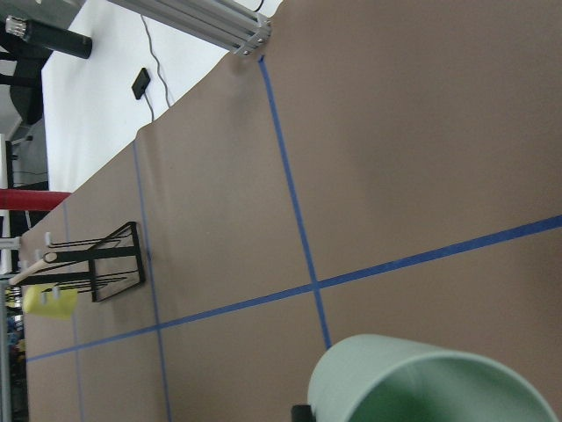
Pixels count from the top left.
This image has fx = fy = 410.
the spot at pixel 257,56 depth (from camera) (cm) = 58.2
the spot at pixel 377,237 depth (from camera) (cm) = 46.2
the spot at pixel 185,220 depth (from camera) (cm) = 67.3
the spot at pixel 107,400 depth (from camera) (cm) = 78.5
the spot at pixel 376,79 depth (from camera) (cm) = 47.4
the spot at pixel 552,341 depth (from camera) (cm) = 35.6
